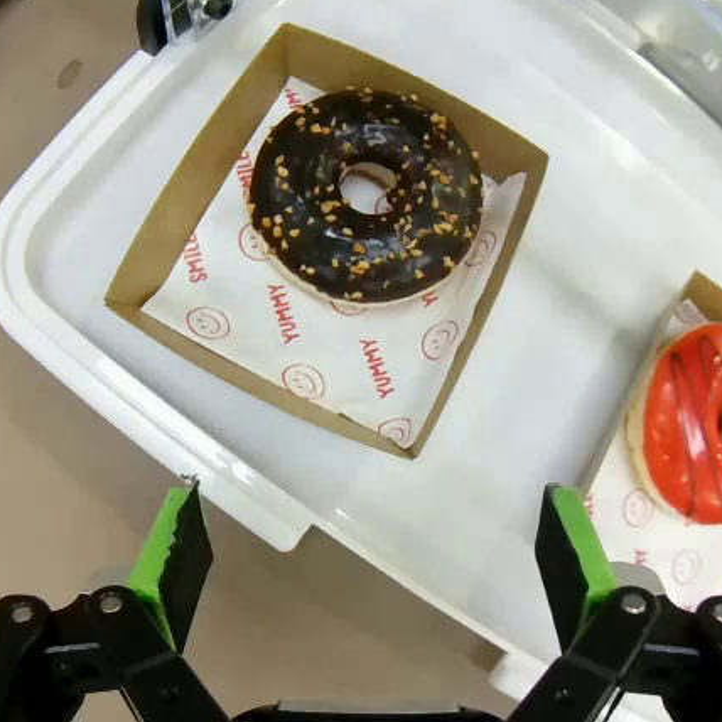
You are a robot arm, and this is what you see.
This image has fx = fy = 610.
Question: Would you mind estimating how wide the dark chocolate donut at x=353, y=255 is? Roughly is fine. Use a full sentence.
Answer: Measured across, the dark chocolate donut at x=353, y=255 comes to 9 cm.

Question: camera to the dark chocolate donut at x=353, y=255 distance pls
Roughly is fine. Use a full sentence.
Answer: The dark chocolate donut at x=353, y=255 lies at roughly 22 cm from the camera.

